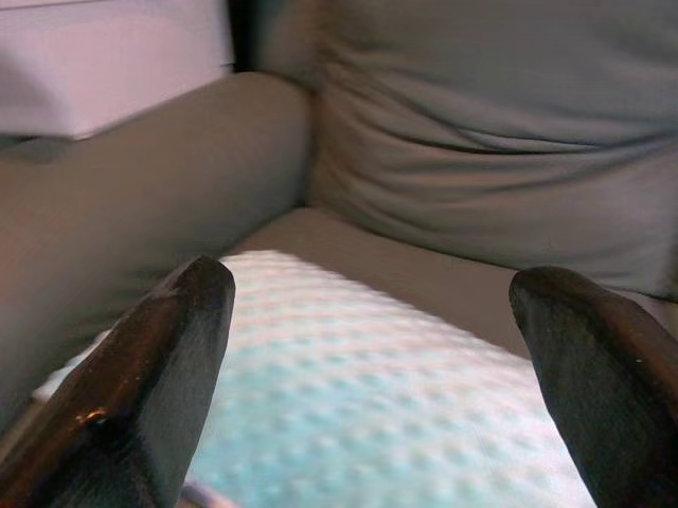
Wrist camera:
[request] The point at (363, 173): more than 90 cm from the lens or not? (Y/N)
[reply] N
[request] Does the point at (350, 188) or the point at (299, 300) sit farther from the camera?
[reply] The point at (350, 188)
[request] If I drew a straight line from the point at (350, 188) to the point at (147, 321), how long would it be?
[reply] ~57.8 cm
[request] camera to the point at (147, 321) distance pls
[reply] ~7.0 cm
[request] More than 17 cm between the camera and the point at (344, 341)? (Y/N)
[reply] Y
